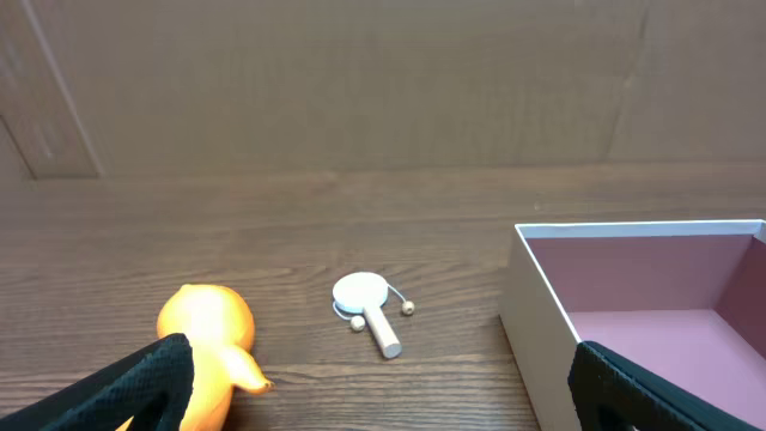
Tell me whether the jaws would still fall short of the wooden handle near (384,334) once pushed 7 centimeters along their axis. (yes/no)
Yes
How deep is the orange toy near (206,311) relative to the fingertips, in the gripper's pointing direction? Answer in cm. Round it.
14 centimeters
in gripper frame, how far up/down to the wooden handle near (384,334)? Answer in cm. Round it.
Down by 14 centimeters
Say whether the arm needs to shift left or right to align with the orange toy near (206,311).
Left
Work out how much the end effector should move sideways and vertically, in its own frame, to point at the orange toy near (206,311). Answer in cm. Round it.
Left by 12 centimeters; down by 10 centimeters
